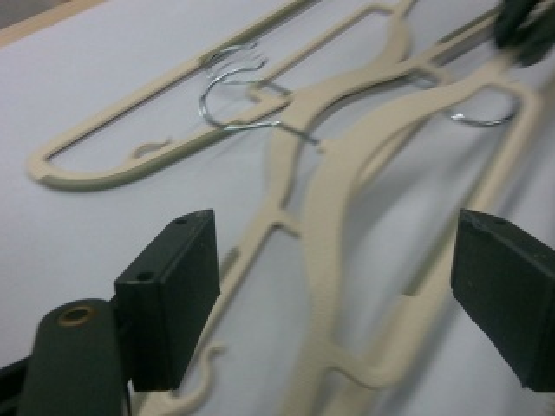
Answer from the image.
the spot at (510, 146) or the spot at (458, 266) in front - the spot at (458, 266)
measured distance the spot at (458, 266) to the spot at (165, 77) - 24.5 centimetres
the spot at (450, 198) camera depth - 18.5 centimetres
